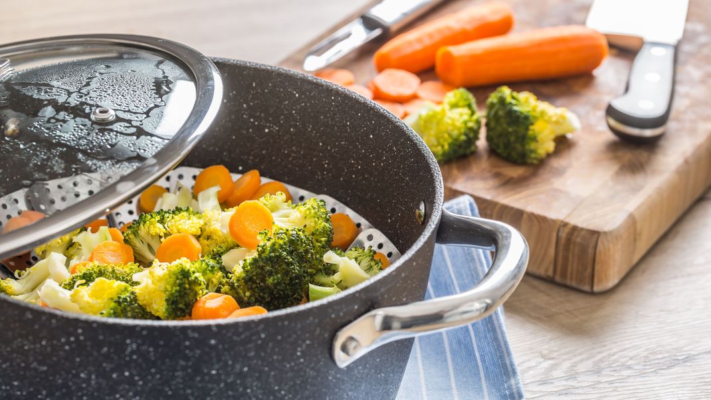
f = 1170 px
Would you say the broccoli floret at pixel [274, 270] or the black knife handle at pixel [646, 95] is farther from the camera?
The black knife handle.

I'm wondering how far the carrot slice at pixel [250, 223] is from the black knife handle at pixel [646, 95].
370 millimeters.

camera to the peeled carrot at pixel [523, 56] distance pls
969 millimeters.

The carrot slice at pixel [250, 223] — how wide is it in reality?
25 millimeters.

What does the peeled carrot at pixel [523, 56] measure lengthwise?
143 millimeters.

